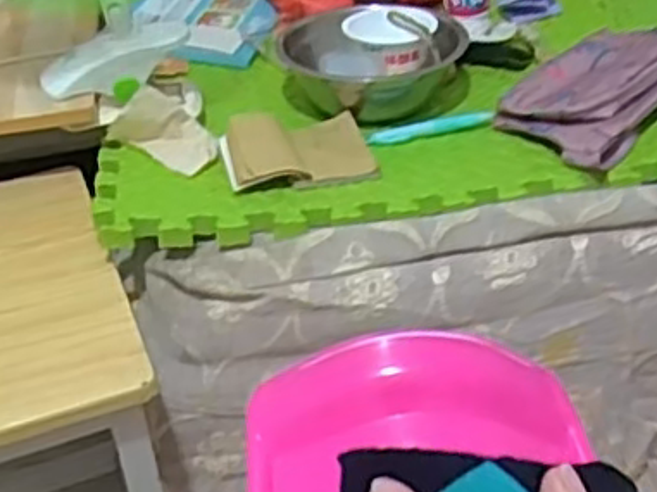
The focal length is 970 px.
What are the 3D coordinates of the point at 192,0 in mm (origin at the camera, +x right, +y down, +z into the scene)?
(-173, -310, 1222)

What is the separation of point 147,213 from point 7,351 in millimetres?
164

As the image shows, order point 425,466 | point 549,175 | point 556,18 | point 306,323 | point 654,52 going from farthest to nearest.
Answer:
point 556,18 > point 654,52 > point 549,175 > point 306,323 > point 425,466

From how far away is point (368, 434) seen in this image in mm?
268

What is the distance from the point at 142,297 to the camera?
0.835 meters

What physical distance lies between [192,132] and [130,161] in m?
0.075

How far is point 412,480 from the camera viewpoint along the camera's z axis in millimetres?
234

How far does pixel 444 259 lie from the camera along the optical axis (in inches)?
31.19

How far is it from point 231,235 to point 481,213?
0.209 metres

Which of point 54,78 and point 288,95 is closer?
point 54,78

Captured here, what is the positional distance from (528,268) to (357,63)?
304 millimetres

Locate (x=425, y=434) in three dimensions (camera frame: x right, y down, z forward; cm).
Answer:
(2.7, 5.2, 26.9)

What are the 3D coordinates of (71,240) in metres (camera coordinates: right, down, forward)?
(-0.222, -0.004, 0.830)

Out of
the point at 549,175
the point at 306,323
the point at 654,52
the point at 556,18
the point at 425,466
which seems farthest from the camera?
the point at 556,18

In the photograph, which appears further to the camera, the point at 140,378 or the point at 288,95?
the point at 288,95

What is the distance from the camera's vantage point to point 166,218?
0.801m

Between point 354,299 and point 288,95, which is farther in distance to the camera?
point 288,95

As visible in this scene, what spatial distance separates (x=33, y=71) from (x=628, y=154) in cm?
56.5

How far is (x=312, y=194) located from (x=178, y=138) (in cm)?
16.7

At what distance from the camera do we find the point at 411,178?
2.838ft

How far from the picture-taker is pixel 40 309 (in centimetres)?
75.8

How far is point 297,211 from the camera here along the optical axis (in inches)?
32.18

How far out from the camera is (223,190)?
0.841m
